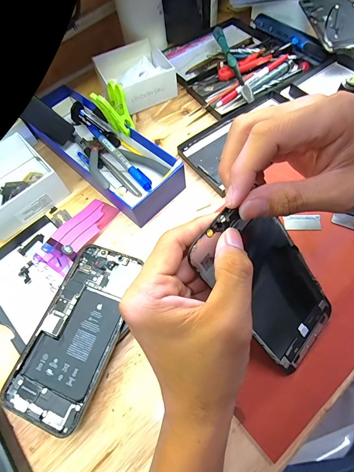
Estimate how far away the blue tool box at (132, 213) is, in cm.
36.2
